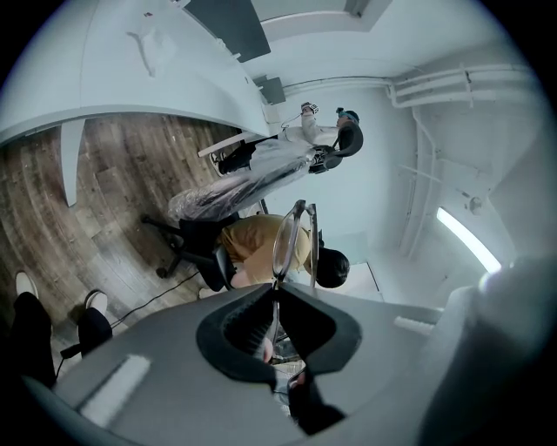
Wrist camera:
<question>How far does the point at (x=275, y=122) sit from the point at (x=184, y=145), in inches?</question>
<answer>~41.6 in</answer>
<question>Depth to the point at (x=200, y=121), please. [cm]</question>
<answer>~123.0 cm</answer>
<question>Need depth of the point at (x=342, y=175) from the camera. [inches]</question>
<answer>~89.7 in</answer>
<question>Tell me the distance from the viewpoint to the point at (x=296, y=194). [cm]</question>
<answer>~262.9 cm</answer>
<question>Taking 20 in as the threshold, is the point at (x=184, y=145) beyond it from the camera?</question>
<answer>yes</answer>
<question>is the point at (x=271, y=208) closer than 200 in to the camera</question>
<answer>yes</answer>
